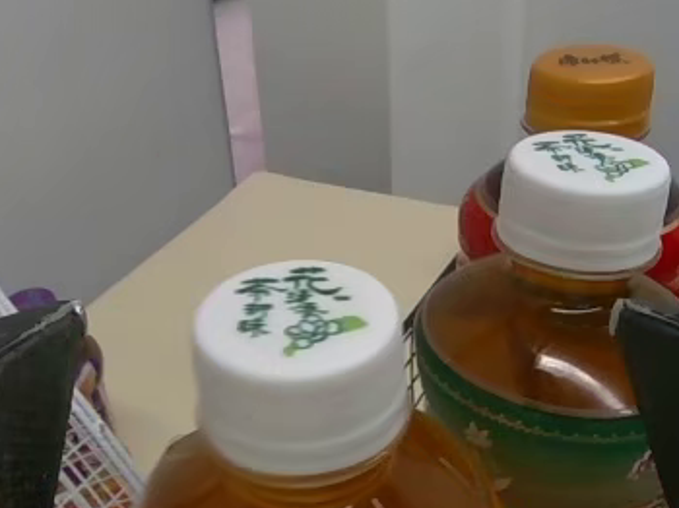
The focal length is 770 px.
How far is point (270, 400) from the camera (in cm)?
8.9
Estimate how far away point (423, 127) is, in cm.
87.0
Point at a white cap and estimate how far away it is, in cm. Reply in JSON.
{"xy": [297, 346], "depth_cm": 9.2}
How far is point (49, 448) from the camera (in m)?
0.083
